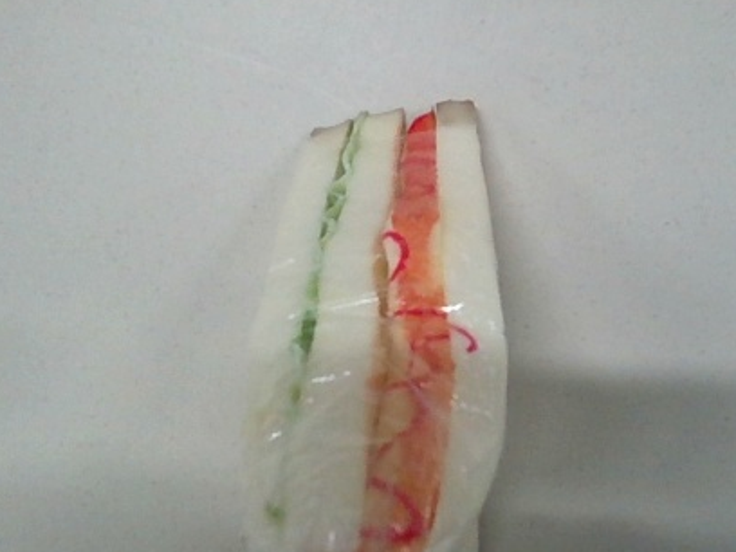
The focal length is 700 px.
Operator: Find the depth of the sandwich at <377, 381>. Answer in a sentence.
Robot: The distance between the lens and the sandwich at <377, 381> is 134 mm.
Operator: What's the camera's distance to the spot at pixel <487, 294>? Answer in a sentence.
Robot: Along the camera's viewing axis, the spot at pixel <487, 294> is 152 mm out.
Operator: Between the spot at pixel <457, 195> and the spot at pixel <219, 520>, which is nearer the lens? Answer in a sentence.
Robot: Of the two, the spot at pixel <219, 520> and the spot at pixel <457, 195>, the one nearest the camera is the spot at pixel <457, 195>.
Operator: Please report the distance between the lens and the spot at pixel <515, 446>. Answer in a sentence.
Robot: The camera is separated from the spot at pixel <515, 446> by 204 mm.
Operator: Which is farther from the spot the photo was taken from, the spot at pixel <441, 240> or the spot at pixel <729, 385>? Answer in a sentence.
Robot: Of the pair the spot at pixel <441, 240> and the spot at pixel <729, 385>, the one farther out is the spot at pixel <729, 385>.
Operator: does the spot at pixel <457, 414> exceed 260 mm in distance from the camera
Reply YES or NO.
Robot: NO
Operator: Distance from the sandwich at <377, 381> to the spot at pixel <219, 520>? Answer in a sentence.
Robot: The segment joining the spot at pixel <219, 520> and the sandwich at <377, 381> has a length of 111 mm.
